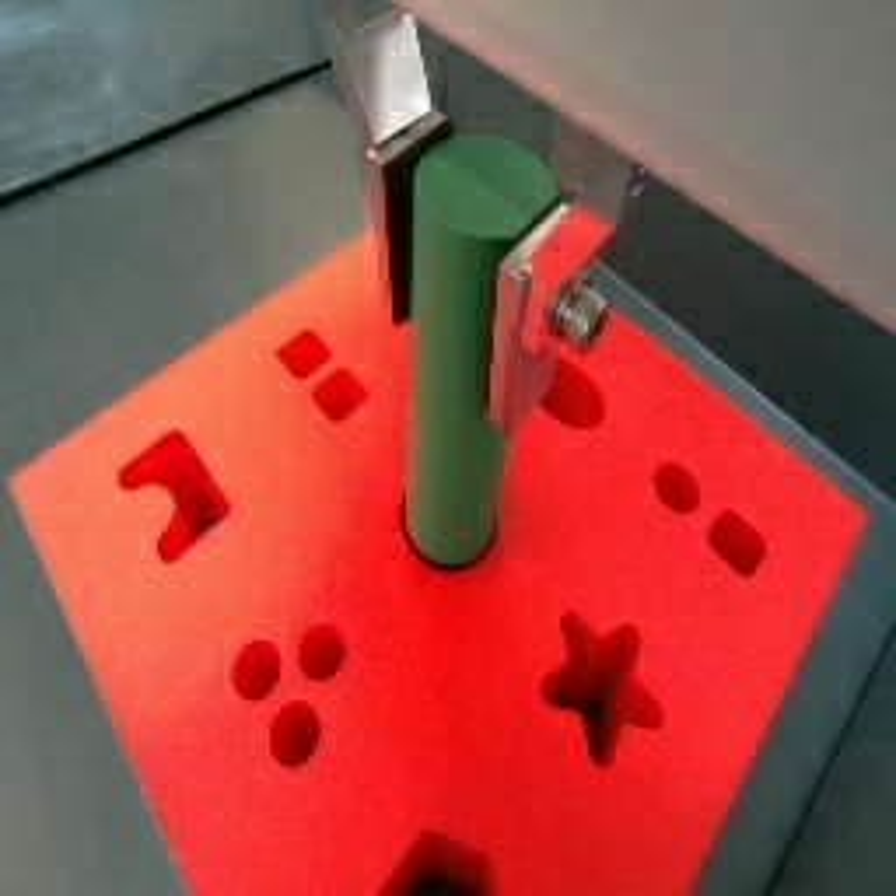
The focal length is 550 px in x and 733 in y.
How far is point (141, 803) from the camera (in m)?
0.196
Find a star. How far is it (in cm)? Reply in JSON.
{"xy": [596, 684], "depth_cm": 19.3}
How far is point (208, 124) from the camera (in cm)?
42.5
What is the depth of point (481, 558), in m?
0.190
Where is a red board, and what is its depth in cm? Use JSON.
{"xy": [299, 701], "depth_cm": 16.5}
